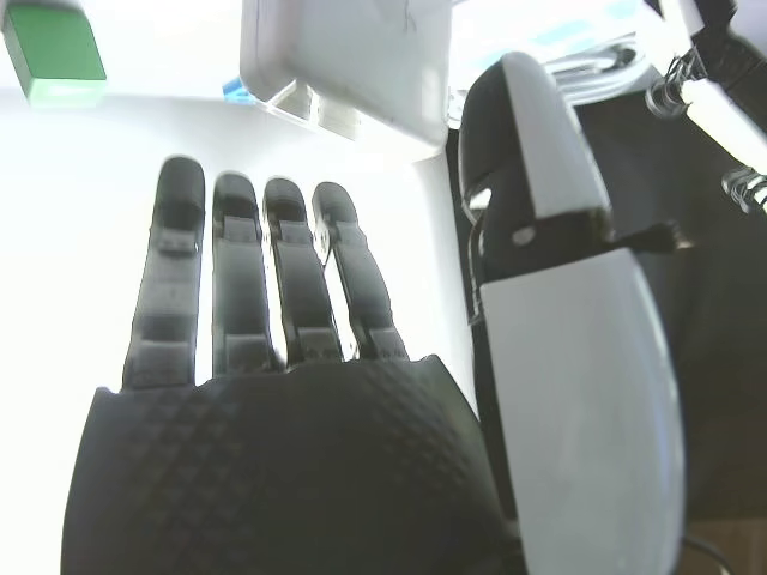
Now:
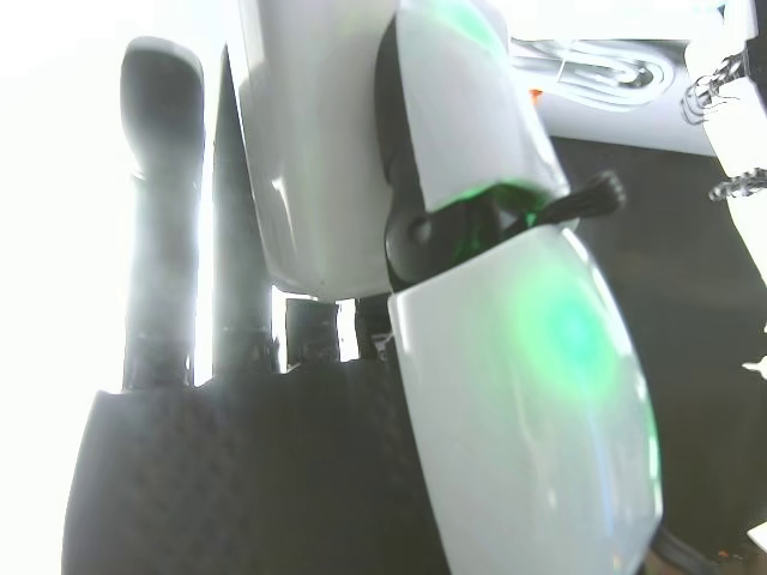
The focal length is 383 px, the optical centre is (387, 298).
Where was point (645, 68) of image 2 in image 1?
[623, 47]
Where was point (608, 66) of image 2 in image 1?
[581, 63]
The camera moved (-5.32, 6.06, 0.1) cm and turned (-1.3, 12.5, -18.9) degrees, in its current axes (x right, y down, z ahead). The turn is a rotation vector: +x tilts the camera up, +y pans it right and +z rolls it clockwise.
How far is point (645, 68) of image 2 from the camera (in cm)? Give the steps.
Same point in image 1: (623, 47)
Lens distortion: too large to triangulate
Estimated depth ≈ 32.6 cm
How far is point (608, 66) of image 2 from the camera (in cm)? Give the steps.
Same point in image 1: (581, 63)
Lens distortion: too large to triangulate
Estimated depth ≈ 33.1 cm
